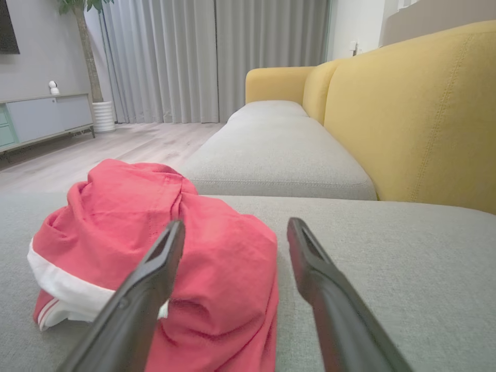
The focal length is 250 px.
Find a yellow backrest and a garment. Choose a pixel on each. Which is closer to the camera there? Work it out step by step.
Yellow backrest: pixel (444, 103), depth: about 48.0 cm
Garment: pixel (133, 217), depth: about 20.3 cm
Compare the depths: 20.3 < 48.0
Closer to the camera: garment
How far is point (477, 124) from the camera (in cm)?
46.9
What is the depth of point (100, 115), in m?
3.271
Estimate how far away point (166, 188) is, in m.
0.236
